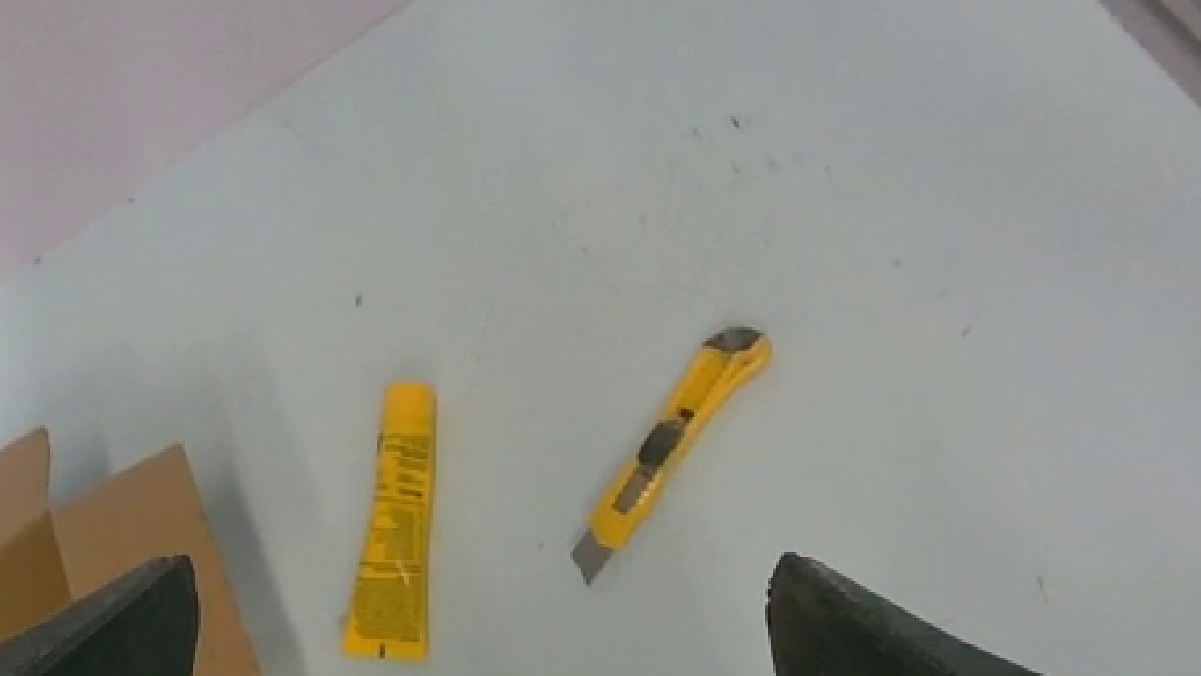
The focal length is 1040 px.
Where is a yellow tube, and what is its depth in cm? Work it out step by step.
Pixel: (399, 524)
Edge pixels: (384, 657), (394, 380)
Size in the image = √((394 - 384)² + (657 - 380)²) = 277 px
Real size ≈ 15.1 cm
Depth = focal length · real size / size in the image = 1040 · 15.1 / 277 = 56.7 cm
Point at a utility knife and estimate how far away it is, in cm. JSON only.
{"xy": [671, 450], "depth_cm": 50.2}
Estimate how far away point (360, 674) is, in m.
0.55
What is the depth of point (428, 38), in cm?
68.0
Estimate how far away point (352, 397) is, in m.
0.61
